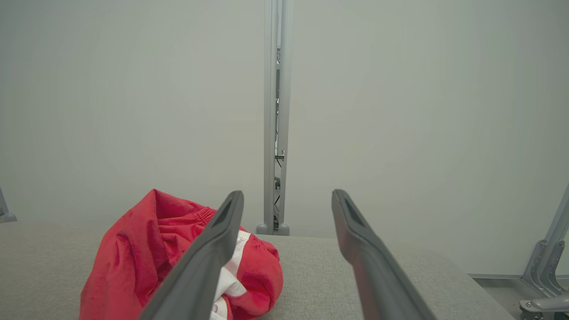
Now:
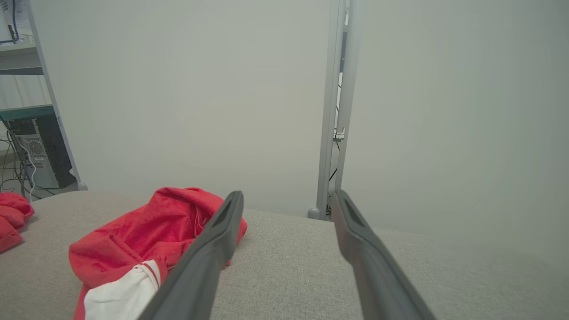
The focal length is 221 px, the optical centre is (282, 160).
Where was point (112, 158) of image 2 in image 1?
[46, 185]
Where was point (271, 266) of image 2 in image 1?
hidden
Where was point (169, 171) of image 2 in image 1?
[111, 197]
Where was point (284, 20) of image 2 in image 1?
[226, 54]
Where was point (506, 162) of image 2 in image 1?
[414, 172]
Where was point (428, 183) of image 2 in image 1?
[356, 193]
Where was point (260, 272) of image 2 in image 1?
hidden
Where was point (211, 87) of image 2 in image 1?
[156, 112]
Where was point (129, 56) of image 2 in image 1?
[68, 80]
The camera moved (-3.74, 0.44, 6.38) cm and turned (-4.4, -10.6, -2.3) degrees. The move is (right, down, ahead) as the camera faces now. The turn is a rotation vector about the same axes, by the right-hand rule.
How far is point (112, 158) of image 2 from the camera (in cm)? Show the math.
Same point in image 1: (46, 185)
Lens distortion: too large to triangulate
Estimated depth ≈ 81.9 cm
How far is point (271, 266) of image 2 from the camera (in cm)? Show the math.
Same point in image 1: hidden, so can't triangulate
Estimated depth ≈ 29.0 cm
